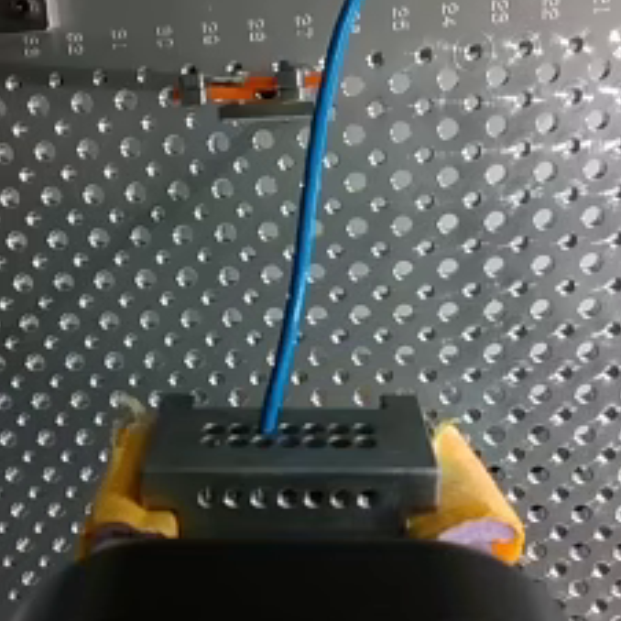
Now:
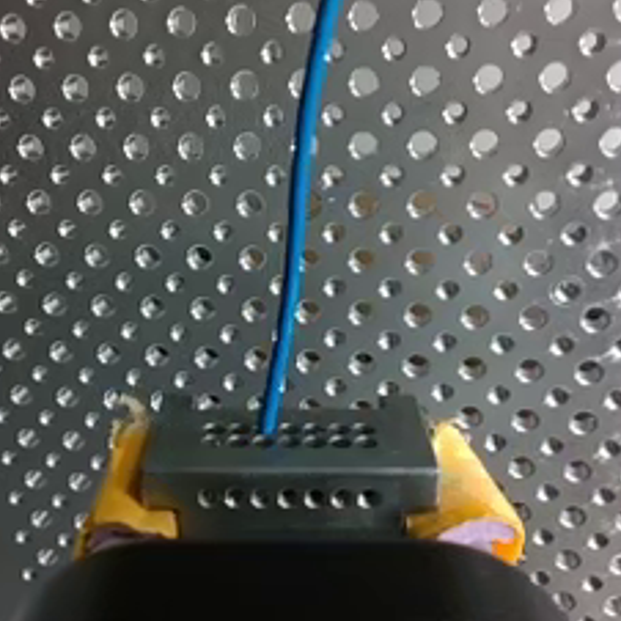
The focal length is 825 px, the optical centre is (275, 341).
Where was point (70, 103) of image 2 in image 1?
[75, 409]
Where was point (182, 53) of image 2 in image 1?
[155, 378]
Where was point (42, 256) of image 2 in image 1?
[53, 511]
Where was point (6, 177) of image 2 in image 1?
[27, 457]
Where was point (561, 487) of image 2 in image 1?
out of view
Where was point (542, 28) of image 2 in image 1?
[395, 366]
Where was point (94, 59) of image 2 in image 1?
[93, 381]
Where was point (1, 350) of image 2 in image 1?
[20, 578]
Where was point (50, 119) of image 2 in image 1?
[61, 418]
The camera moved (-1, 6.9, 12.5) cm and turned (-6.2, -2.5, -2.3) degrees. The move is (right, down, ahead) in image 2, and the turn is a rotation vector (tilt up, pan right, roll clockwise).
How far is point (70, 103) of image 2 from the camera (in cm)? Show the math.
In image 1: (75, 409)
Lens distortion: small
Corrected for the turn = (75, 409) rotated by (6.2, 2.5, 2.3) degrees = (112, 312)
Parallax in y = 312 − 103 = 209 px
Pixels from centre = 312 − 341 = -29 px
Depth = (focal length × move down − pixels from centre × move ahead) ÷ parallax = (825 × 6.9 − (-29) × 12.5) ÷ 209 = (5692.5 − (-362.5)) ÷ 209 = 6055 ÷ 209 = 29.0 cm
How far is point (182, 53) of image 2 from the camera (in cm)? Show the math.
In image 1: (155, 378)
Lens distortion: small
Corrected for the turn = (155, 378) rotated by (6.2, 2.5, 2.3) degrees = (192, 285)
Parallax in y = 285 − 53 = 232 px
Pixels from centre = 285 − 341 = -56 px
Depth = (focal length × move down − pixels from centre × move ahead) ÷ parallax = (825 × 6.9 − (-56) × 12.5) ÷ 232 = (5692.5 − (-700)) ÷ 232 = 6392.5 ÷ 232 = 27.6 cm
